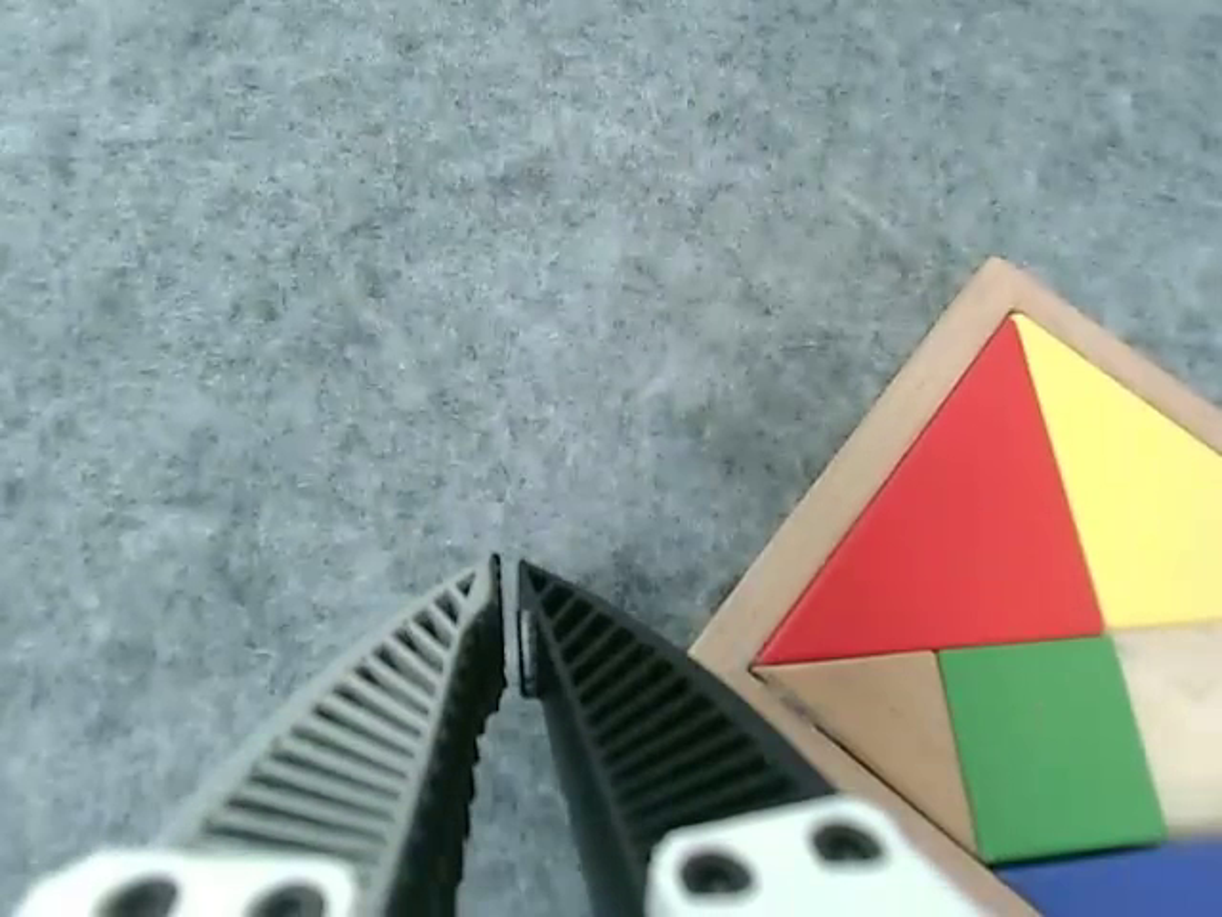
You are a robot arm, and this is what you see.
<question>Jaw opening for the green square?
A: 0.022 metres B: 0.050 metres C: 0.033 metres</question>
<answer>C</answer>
<question>Compute the depth of the red triangle at pixel [961, 554] in camera coordinates.
A: 0.035 metres B: 0.075 metres C: 0.016 metres D: 0.163 metres</question>
<answer>D</answer>
<question>How far do you reckon the green square at pixel [1058, 782] is from the yellow triangle at pixel [1142, 482]?
A: 0.032 metres B: 0.236 metres C: 0.121 metres D: 0.062 metres</question>
<answer>D</answer>
